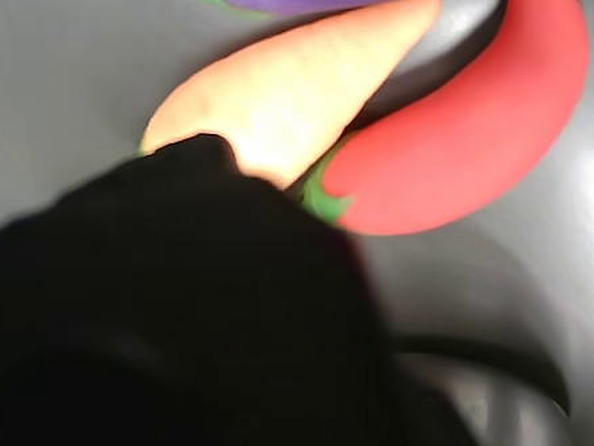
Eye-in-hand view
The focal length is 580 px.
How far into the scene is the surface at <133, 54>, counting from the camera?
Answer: 20.7 cm.
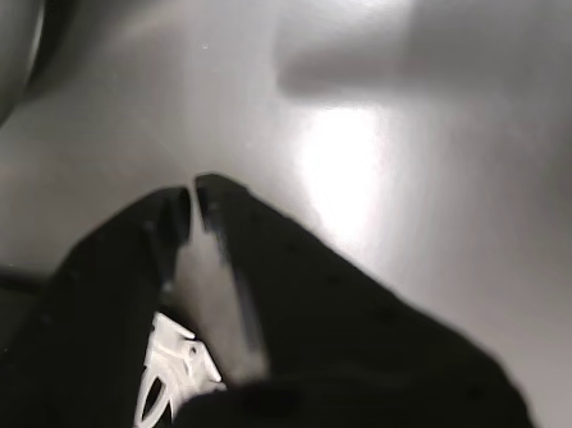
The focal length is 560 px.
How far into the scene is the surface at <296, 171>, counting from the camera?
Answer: 14.8 cm.
